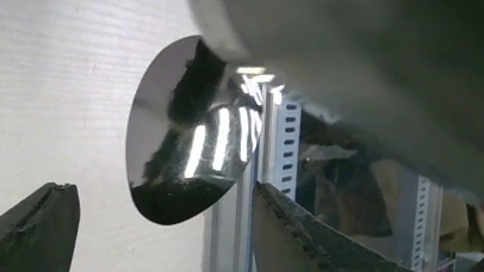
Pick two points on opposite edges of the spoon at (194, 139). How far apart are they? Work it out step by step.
Real span ≈ 3.6 cm
Edge pixels: (132, 106), (246, 166)
Span in pixels = √((246 − 132)² + (166 − 106)²) = 129 px
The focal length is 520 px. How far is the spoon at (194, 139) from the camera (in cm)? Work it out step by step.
Depth = focal length × real span / span in pixels = 520 × 3.6 / 129 = 14.5 cm
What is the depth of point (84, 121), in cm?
29.7
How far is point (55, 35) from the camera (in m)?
0.28
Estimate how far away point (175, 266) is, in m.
0.37
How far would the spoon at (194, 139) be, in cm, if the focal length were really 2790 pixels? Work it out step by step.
Depth = focal length × real span / span in pixels = 2790 × 3.6 / 129 = 77.9 cm
